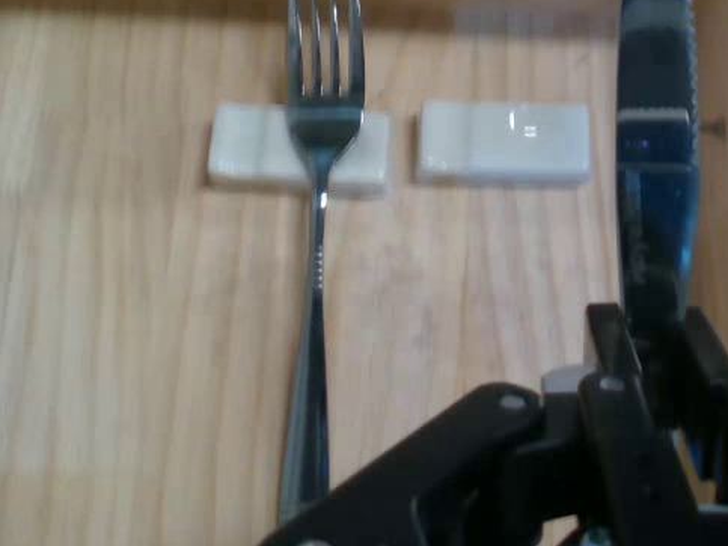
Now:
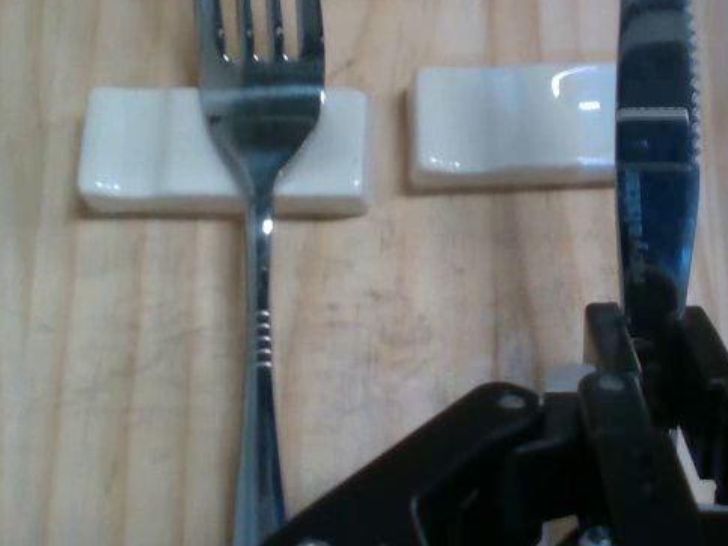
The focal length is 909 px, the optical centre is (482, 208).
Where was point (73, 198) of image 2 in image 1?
[201, 176]
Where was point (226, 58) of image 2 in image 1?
[304, 87]
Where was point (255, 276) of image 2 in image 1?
[315, 231]
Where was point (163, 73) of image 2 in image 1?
[261, 96]
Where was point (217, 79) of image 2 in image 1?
[297, 100]
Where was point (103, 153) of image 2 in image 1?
[223, 147]
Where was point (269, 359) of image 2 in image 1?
[320, 283]
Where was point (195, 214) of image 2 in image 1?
[276, 190]
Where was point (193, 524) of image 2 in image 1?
[268, 383]
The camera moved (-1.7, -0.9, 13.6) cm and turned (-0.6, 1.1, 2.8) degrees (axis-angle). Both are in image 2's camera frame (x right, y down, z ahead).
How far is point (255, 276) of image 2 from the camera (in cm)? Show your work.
Same point in image 1: (315, 231)
Lens distortion: small
Without the rotation = (315, 231) rotated by (0.6, -1.1, -2.8) degrees = (298, 230)
Parallax in y = 230 − 276 = -46 px
Pixels from centre = 230 − 208 = 22 px
Depth = (focal length × move down − pixels from centre × move ahead) ÷ parallax = (909 × (-0.9) − 22 × 13.6) ÷ (-46) = (-818.1 − 299.2) ÷ (-46) = -1117.3 ÷ (-46) = 24.3 cm
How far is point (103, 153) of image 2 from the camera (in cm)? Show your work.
Same point in image 1: (223, 147)
Lens distortion: small
Without the rotation = (223, 147) rotated by (0.6, -1.1, -2.8) degrees = (201, 150)
Parallax in x = 201 − 103 = 98 px
Pixels from centre = 201 − 482 = -281 px
Depth = (focal length × move right − pixels from centre × move ahead) ÷ parallax = (909 × (-1.7) − (-281) × 13.6) ÷ 98 = (-1545.3 − (-3821.6)) ÷ 98 = 2276.3 ÷ 98 = 23.2 cm
